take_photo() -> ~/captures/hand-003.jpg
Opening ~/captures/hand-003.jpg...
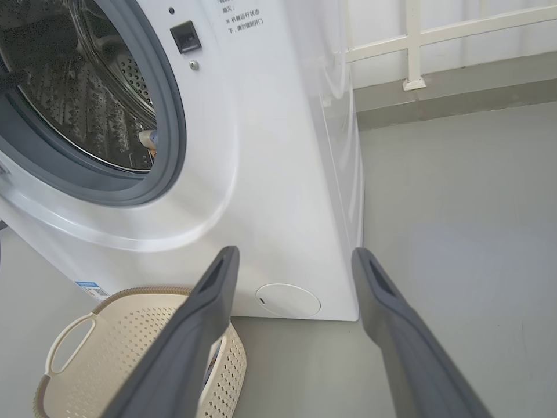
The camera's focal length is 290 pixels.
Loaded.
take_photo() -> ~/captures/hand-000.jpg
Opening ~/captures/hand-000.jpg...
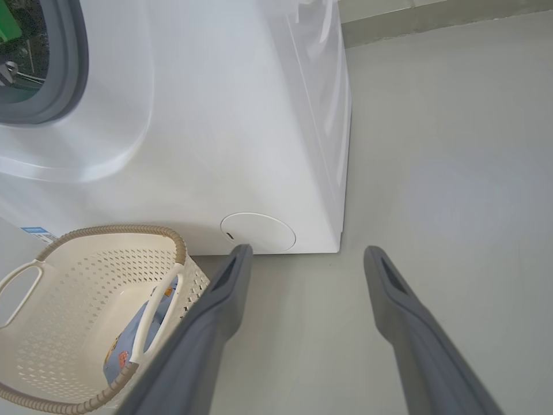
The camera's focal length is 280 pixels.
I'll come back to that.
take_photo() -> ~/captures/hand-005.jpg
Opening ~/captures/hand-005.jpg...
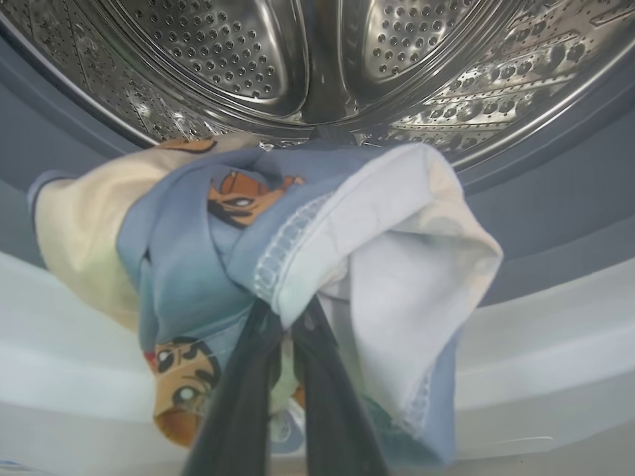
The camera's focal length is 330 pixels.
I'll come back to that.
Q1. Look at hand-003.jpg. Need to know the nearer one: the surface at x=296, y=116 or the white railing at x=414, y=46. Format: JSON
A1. {"answer": "surface at x=296, y=116"}

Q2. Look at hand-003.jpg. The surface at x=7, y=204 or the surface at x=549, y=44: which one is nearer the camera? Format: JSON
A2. {"answer": "surface at x=7, y=204"}

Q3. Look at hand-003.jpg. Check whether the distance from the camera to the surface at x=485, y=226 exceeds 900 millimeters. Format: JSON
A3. {"answer": false}

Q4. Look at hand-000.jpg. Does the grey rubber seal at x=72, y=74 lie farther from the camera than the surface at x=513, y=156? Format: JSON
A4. {"answer": false}

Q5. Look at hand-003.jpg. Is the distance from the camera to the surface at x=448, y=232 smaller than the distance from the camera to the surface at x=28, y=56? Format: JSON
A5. {"answer": false}

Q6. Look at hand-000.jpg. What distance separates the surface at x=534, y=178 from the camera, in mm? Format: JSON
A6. {"answer_mm": 387}

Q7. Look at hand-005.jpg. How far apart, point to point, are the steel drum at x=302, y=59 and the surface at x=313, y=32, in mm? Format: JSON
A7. {"answer_mm": 36}

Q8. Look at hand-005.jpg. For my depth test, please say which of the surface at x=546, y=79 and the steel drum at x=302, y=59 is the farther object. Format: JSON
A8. {"answer": "steel drum at x=302, y=59"}

